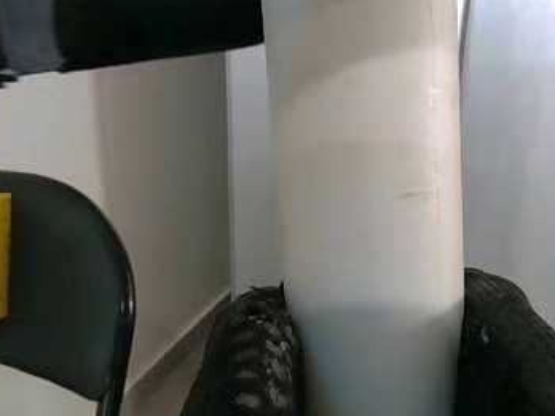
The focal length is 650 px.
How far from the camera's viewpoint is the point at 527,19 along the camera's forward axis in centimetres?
100.6

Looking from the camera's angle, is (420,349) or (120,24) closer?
(420,349)

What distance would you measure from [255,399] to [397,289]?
0.023 meters

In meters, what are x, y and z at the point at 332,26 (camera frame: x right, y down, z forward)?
(0.007, -0.022, 0.080)

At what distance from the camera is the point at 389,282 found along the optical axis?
79mm

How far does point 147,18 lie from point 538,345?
8.2 centimetres

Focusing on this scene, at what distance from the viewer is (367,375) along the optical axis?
0.261ft

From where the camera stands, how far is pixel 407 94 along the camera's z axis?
0.259ft

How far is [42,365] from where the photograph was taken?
1.993 feet

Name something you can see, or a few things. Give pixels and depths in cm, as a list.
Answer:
- leg (373, 294): 7.9 cm

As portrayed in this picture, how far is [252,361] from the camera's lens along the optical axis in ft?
0.239

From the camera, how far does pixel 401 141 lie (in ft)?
0.258

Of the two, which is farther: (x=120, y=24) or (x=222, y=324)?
(x=120, y=24)

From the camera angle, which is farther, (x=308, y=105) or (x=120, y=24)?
(x=120, y=24)

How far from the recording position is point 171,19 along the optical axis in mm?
114

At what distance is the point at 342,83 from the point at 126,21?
0.051m

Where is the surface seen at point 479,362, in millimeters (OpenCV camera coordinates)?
(25, 19, 76)

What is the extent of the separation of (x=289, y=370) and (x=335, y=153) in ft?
0.089
